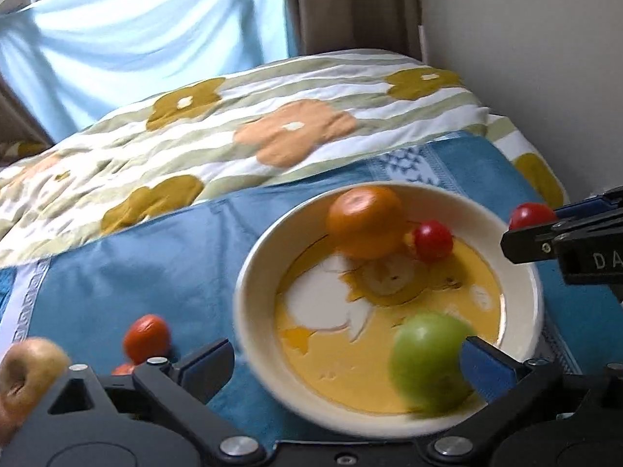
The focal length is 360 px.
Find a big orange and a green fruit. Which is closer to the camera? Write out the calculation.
Big orange: pixel (367, 219), depth ≈ 25.4 cm
Green fruit: pixel (424, 367), depth ≈ 17.4 cm
Depths: 17.4 < 25.4
Closer: green fruit
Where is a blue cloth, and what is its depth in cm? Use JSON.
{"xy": [197, 10], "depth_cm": 112.4}
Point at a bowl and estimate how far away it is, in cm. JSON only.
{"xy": [467, 219], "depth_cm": 27.4}
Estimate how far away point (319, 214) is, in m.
0.290
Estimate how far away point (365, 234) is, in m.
0.255
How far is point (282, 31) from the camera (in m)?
1.321
